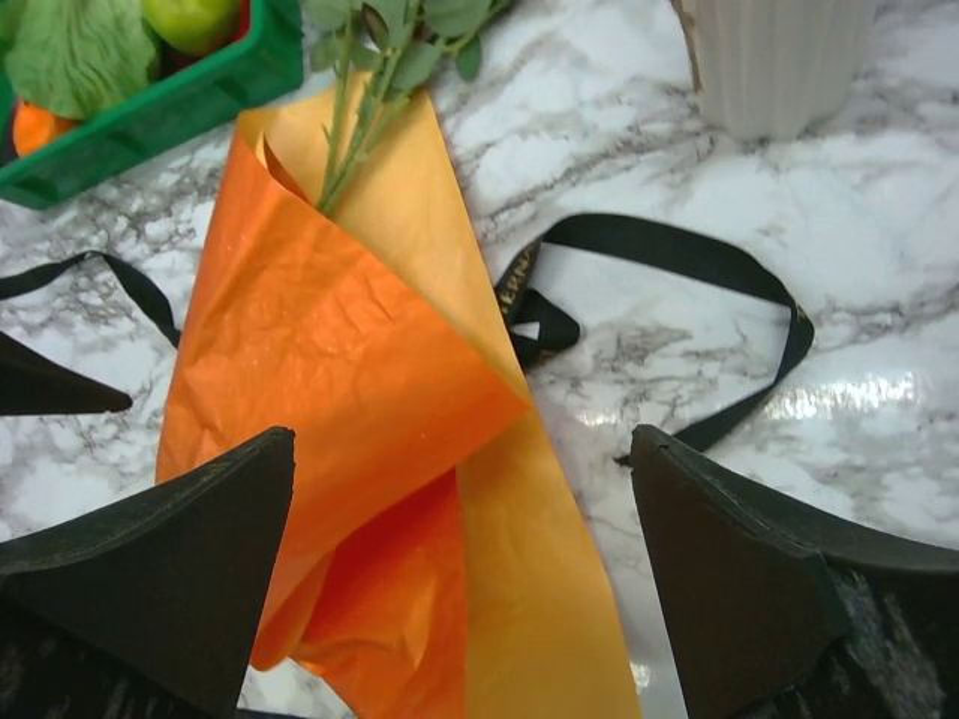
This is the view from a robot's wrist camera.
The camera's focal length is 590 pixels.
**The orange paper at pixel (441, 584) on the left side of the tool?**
Yep

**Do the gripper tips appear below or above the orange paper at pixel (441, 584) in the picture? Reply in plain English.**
The gripper tips appear above the orange paper at pixel (441, 584) in the picture.

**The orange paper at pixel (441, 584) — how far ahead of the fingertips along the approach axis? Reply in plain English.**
The forward offset of the orange paper at pixel (441, 584) from the gripper's fingertips along the tool axis is 0.7 cm.

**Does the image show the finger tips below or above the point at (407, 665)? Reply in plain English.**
In the image, the finger tips are above the point at (407, 665).

